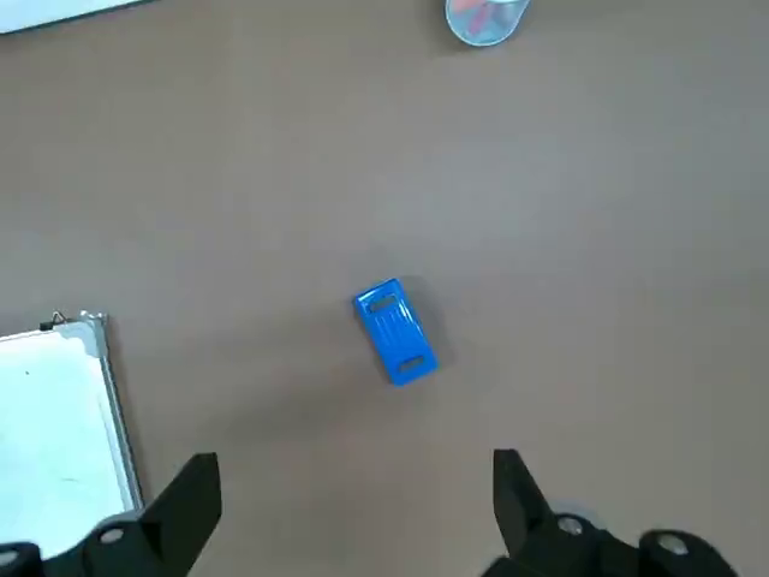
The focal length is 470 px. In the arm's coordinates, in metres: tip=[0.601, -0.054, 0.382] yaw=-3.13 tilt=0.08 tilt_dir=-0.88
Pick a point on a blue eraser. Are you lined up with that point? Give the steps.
Blue eraser: pixel (395, 333)
Going straight down, the gripper lands at: (394, 324)
Offset right in the picture ≈ 0.002 m
Offset up in the picture ≈ -0.010 m
Picture right, in the arm's axes = (cos(yaw), sin(yaw)) = (cos(-3.13), sin(-3.13)) = (-1.000, -0.012)
Picture up, in the arm's axes = (-sin(yaw), cos(yaw)) = (0.012, -1.000)
Move = offset right * picture right + offset up * picture up = 0.002 * (-1.000, -0.012) + (-0.010) * (0.012, -1.000) = (-0.002, 0.010) m
New position = tip + move = (0.601, -0.054) + (-0.002, 0.010) = (0.599, -0.044) m
Length of the move = sqrt((-0.002)^2 + 0.010^2) = 0.010 m
Lined up (within 0.02 m)? 0.010 < 0.02, so yes
